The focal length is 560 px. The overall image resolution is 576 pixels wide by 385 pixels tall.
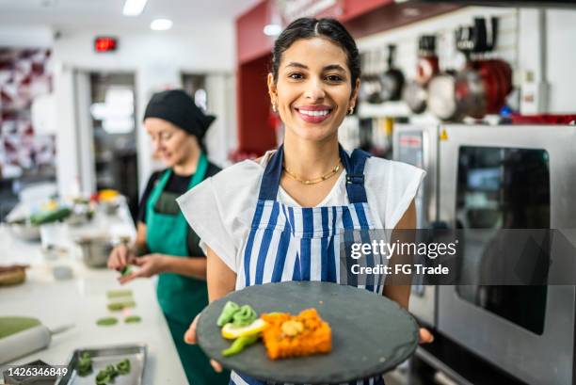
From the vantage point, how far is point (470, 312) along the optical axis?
185 centimetres

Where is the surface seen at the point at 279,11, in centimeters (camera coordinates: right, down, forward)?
(-7, -137, 421)

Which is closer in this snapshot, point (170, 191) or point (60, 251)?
point (170, 191)

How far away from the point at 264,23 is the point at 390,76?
141cm

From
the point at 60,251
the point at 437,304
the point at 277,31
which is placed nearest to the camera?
the point at 437,304

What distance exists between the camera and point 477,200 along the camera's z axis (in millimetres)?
2014

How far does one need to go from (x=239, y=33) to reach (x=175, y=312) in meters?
4.44

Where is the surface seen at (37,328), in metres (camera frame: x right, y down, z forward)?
(-0.72, 0.39, 1.59)

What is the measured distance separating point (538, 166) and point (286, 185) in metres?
0.86

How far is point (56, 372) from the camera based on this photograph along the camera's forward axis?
127cm

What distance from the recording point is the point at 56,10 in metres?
1.57

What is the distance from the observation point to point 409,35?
13.3 ft

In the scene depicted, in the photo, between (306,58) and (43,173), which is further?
(43,173)

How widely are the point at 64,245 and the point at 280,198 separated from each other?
225cm

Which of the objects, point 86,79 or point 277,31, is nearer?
point 277,31

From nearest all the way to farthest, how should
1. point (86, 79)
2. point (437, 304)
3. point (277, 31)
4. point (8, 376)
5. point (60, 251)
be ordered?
point (8, 376) → point (437, 304) → point (60, 251) → point (277, 31) → point (86, 79)

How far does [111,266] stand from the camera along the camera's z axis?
1982 millimetres

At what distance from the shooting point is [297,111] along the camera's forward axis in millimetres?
1113

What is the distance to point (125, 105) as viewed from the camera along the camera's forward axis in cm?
757

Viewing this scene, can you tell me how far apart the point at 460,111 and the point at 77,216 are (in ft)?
8.24

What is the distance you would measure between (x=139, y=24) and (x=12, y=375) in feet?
2.99

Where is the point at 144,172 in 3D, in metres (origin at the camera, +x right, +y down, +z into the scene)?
(-1.88, -0.26, 7.28)

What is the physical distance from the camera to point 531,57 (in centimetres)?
295
